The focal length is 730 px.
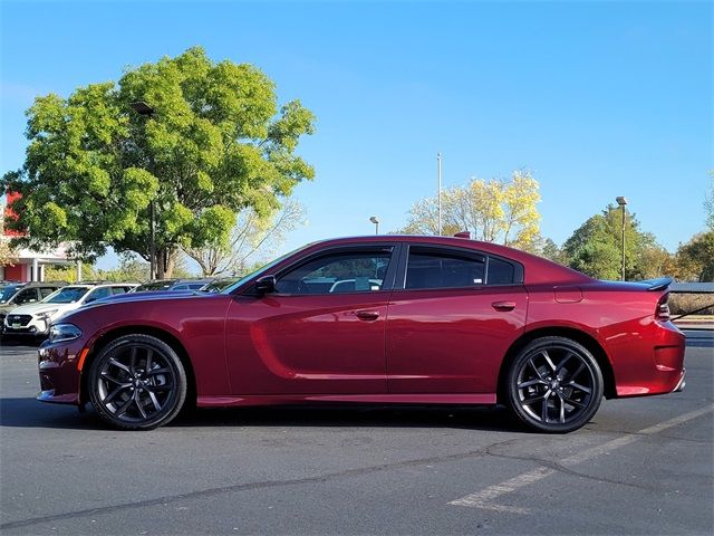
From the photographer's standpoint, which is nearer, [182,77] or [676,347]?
[676,347]

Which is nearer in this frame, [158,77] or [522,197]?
[158,77]

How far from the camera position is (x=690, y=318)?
25969 millimetres

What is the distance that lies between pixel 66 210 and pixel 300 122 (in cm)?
903

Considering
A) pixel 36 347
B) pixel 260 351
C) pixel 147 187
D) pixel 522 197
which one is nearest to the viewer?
pixel 260 351

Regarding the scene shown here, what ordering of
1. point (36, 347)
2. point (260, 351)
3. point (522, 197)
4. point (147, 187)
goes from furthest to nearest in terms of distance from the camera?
point (522, 197) > point (147, 187) > point (36, 347) > point (260, 351)

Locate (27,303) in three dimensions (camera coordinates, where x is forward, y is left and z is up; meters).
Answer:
(18.66, 8.48, -0.90)

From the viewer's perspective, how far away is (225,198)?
82.2 ft

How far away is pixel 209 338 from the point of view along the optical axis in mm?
5906

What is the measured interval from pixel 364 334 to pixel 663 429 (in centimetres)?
283

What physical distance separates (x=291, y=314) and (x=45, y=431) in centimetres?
233

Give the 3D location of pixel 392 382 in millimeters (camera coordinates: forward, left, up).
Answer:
(5930, -287, -935)

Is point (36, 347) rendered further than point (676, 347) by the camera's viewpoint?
Yes

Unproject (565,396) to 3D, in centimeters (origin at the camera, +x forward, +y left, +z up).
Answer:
(602, -173, -107)

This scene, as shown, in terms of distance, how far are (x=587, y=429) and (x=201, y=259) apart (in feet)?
98.0

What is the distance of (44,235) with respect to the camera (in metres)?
22.7

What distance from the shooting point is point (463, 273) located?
618cm

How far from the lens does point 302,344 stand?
5.90m

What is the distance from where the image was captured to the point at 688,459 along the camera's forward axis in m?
5.34

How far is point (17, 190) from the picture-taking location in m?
24.0

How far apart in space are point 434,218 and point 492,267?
37.1 meters

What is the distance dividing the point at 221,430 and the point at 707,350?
11042 millimetres

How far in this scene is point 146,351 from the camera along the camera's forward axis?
5.99 metres
